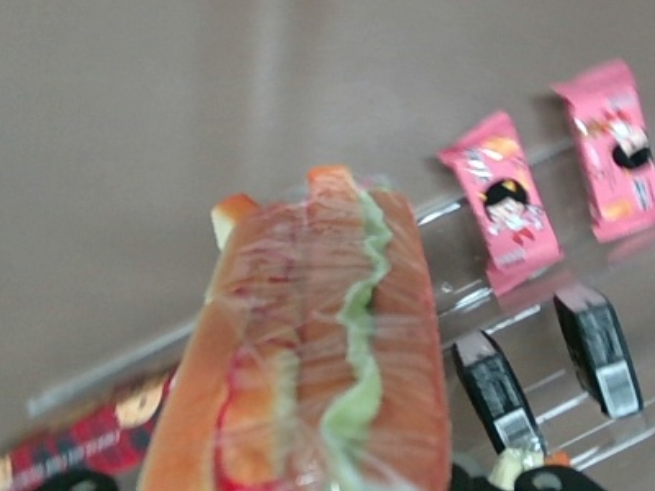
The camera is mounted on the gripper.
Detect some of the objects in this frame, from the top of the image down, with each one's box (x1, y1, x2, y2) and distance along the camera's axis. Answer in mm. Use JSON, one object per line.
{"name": "pink snack packet", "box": [439, 111, 562, 295], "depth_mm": 453}
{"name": "small black box", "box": [553, 283, 644, 419], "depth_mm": 380}
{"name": "small black box", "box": [452, 331, 547, 455], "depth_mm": 380}

